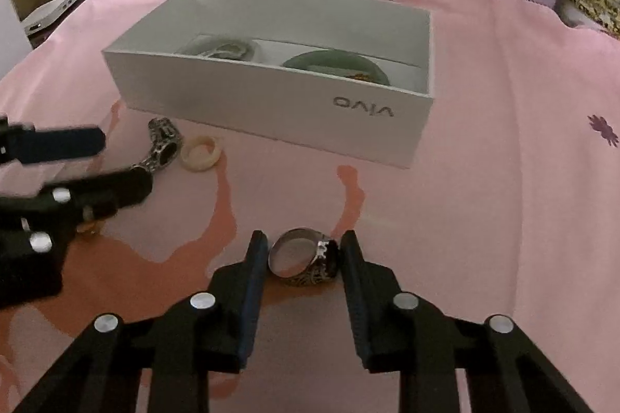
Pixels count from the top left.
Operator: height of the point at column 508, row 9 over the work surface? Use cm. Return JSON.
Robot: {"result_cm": 1.9}
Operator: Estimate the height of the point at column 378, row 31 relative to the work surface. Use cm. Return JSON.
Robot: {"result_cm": 2.1}
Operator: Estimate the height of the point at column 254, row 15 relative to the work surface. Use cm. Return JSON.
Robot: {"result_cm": 2.1}
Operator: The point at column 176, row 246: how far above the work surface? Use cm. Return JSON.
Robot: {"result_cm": 0.0}
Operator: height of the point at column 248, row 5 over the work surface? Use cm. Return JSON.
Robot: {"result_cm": 2.9}
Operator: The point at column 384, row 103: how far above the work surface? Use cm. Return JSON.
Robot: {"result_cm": 3.7}
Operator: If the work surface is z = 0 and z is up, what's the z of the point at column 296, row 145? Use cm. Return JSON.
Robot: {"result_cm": 0.0}
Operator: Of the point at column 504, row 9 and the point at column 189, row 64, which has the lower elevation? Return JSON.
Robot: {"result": "point at column 504, row 9"}
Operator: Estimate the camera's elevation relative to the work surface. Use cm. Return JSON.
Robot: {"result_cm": 12.4}
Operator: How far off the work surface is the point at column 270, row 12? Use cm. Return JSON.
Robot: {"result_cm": 2.5}
